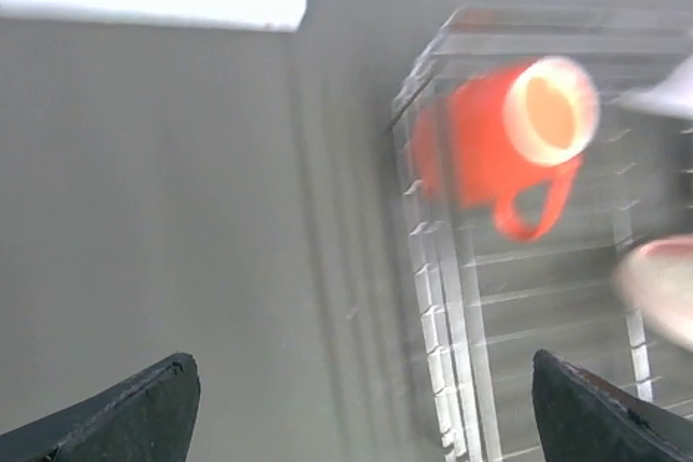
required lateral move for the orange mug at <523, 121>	Right
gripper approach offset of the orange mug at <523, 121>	8.0 inches
